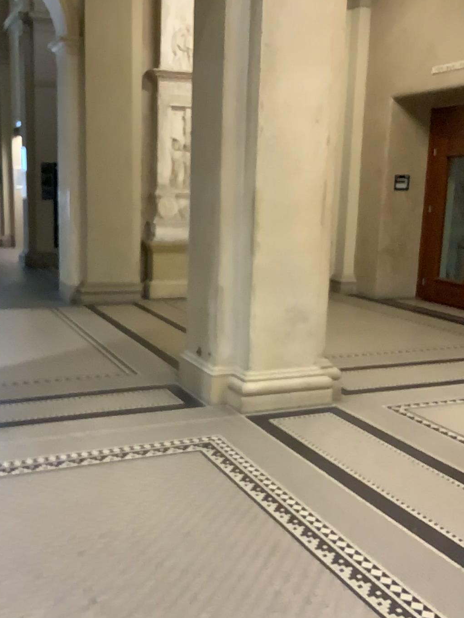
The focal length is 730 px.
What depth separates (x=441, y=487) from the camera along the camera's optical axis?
379 centimetres

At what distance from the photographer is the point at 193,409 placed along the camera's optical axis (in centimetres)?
492

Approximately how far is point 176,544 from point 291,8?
3.47m

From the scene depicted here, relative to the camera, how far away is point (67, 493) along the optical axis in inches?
140

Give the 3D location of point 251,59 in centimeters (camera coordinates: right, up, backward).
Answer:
(12, 160, -470)

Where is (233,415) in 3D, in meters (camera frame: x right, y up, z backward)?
(0.01, -0.71, -4.82)

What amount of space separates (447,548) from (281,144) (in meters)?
2.83

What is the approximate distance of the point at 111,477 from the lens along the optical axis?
379 cm

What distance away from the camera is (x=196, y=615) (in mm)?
2587

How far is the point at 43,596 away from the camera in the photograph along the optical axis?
2676 millimetres

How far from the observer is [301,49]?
16.0ft

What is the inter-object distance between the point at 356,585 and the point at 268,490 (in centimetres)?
91

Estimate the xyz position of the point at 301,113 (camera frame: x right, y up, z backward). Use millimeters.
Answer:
(464, 1299, -4897)

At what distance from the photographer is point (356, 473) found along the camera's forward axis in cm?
393

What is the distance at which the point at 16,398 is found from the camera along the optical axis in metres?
4.83
